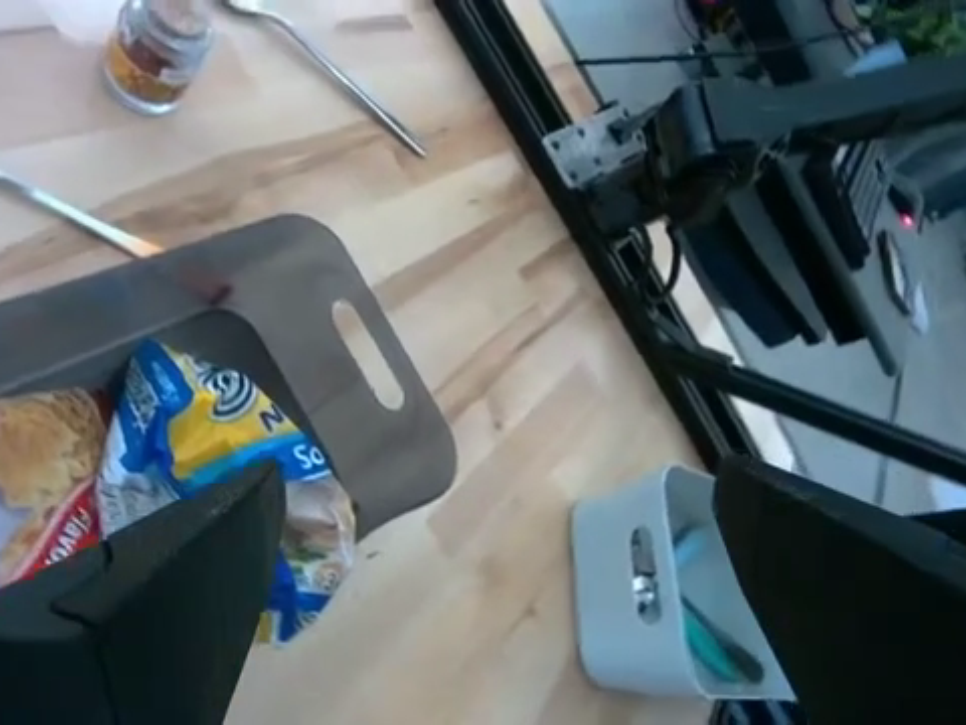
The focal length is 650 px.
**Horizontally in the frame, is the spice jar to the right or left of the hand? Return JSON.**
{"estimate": "left"}

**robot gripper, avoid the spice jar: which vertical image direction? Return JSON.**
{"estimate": "down"}

